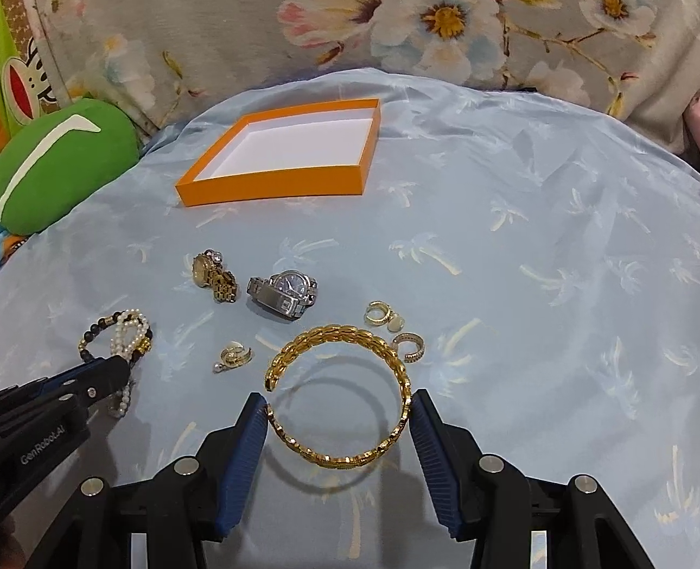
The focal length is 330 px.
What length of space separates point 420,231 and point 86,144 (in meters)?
0.625

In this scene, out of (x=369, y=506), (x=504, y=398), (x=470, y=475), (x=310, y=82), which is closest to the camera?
(x=470, y=475)

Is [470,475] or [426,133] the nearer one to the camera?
[470,475]

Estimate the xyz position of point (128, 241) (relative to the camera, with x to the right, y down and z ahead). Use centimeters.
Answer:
(-23.8, -5.3, 30.5)

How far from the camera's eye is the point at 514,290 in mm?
197

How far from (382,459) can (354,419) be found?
0.024 metres

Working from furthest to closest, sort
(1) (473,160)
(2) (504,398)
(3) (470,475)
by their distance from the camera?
(1) (473,160)
(2) (504,398)
(3) (470,475)

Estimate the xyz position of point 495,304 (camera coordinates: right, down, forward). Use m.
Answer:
(0.088, 0.011, 0.189)

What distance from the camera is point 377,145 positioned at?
395 mm

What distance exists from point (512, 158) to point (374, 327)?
0.291 metres

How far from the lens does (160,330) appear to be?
201 millimetres

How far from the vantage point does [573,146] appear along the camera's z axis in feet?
1.073

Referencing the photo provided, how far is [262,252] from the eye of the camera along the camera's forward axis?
0.830 feet

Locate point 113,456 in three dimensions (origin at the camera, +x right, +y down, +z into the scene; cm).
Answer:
(-13.1, 9.1, 13.3)

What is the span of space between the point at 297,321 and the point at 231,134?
0.356m

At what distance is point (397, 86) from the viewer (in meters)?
0.419

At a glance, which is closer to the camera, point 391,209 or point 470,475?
point 470,475

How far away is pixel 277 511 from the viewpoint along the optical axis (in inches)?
4.54

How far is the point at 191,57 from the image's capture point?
453mm

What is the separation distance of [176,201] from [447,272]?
0.318m

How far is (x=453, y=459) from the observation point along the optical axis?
0.075 m

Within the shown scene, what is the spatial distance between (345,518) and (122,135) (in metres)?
0.712

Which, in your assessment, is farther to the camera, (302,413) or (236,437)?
(302,413)
